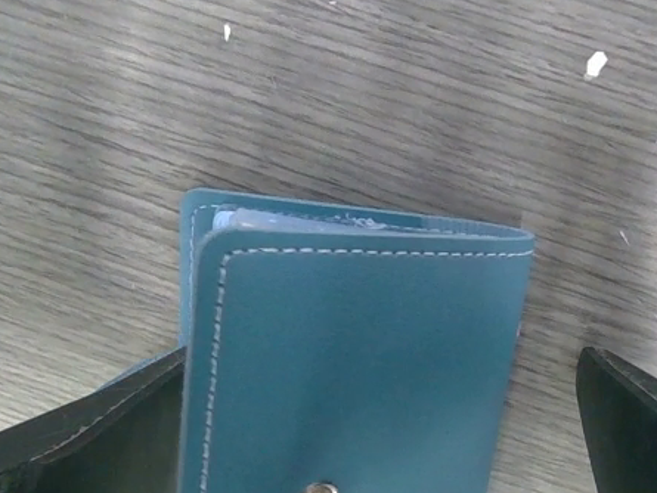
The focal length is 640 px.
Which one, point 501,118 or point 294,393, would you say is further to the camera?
point 501,118

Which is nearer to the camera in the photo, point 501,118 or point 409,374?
point 409,374

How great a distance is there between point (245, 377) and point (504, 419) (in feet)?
0.267

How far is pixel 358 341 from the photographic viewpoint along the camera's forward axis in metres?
0.109

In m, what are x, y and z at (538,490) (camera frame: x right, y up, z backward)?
(0.054, -0.063, -0.155)

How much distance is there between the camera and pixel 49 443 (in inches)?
3.54

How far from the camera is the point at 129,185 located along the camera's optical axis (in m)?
0.164

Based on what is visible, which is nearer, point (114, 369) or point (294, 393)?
point (294, 393)

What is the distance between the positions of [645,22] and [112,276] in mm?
139

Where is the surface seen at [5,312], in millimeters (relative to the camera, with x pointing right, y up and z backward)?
(-86, -18, -182)

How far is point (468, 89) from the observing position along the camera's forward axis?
13.8 cm

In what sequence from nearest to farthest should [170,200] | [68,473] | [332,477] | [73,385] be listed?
[68,473] → [332,477] → [170,200] → [73,385]

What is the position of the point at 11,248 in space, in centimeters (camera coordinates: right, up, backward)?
(-8.2, -0.1, -17.7)

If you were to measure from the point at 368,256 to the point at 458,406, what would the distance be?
0.042 metres

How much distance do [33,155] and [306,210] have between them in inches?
2.81

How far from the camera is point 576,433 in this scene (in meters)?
0.149

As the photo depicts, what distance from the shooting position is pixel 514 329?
0.421 ft

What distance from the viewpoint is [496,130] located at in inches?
5.46

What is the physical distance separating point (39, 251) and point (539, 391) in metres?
0.133

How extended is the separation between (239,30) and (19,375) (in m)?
0.114

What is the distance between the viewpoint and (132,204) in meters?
0.165

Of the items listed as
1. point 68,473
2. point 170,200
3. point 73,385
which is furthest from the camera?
point 73,385

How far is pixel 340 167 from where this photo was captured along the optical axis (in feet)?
0.490
